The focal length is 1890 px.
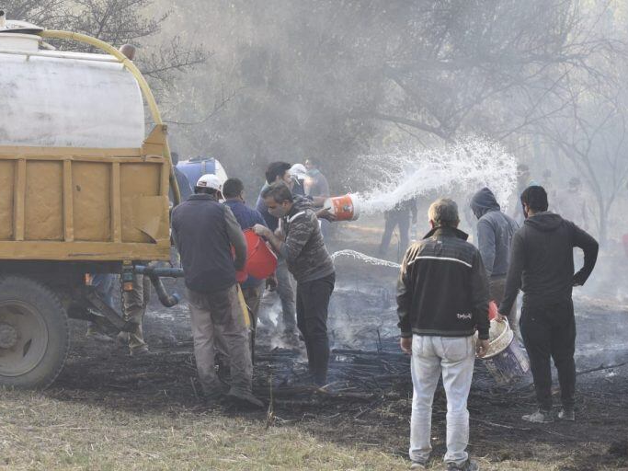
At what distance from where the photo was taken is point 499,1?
4129 centimetres

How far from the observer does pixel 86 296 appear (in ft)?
55.2

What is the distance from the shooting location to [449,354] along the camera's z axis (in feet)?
38.9

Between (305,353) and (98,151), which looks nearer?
(98,151)

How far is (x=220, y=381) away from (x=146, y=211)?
1742 millimetres

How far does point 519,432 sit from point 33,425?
359 cm

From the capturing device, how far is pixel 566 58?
4288 cm

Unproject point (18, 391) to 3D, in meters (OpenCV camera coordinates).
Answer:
(-2.42, 1.28, 15.51)

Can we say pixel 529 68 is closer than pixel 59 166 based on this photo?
No

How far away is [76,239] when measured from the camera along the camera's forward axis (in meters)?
15.9

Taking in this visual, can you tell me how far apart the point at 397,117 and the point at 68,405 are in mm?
27775

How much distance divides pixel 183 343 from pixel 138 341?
47.1 inches

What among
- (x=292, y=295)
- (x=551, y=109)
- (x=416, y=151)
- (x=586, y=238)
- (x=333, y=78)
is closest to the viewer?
(x=586, y=238)

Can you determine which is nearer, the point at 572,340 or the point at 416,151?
the point at 572,340

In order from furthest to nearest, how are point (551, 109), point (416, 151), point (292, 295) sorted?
point (551, 109) > point (416, 151) > point (292, 295)

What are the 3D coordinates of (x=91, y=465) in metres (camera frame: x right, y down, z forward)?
(-1.34, 1.38, 11.37)

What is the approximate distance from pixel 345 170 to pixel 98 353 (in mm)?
20629

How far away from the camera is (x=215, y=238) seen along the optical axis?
15707 mm

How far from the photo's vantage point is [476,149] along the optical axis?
41264mm

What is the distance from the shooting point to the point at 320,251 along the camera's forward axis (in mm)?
17125

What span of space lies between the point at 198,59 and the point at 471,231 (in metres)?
18.9

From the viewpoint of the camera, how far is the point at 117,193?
1606 cm

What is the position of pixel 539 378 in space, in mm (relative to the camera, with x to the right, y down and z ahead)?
(1788, 1135, 14999)
